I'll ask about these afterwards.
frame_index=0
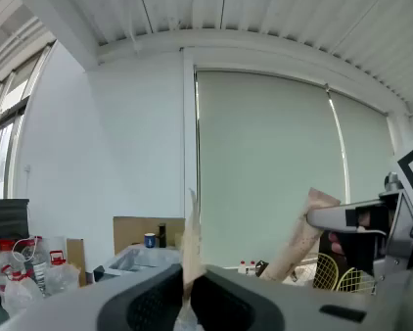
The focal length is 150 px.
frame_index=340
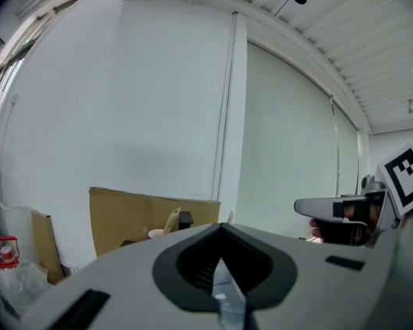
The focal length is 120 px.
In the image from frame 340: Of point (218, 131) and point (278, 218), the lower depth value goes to point (218, 131).
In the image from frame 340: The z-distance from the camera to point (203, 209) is 0.504 m.
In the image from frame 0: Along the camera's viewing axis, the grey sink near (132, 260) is 0.779 m out.
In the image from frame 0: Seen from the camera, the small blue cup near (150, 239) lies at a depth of 0.866 m.
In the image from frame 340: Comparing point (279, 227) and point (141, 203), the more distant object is point (279, 227).
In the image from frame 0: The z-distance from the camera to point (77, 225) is 0.967 m.
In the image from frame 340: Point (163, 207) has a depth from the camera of 0.476 m.
